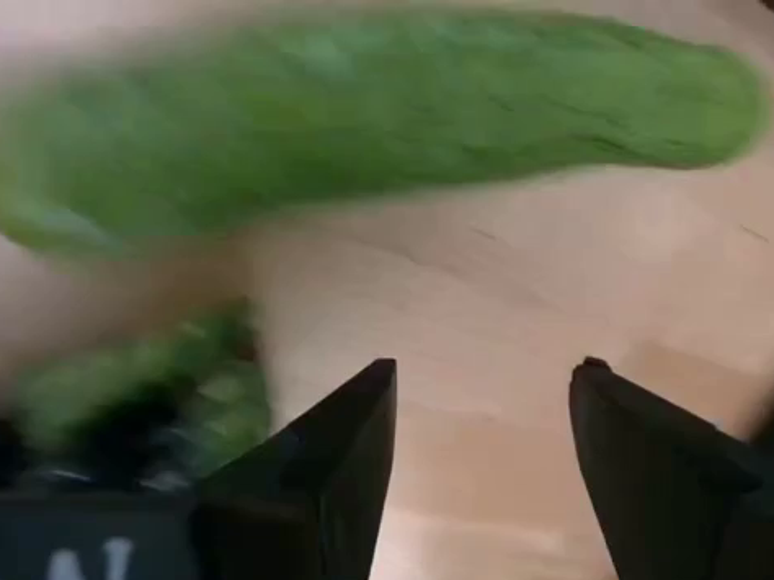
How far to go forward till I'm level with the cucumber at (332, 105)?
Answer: 2.8cm.
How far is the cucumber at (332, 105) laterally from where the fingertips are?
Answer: Left: 3.4cm.
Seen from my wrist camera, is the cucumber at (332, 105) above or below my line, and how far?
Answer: Up: 5.4cm.
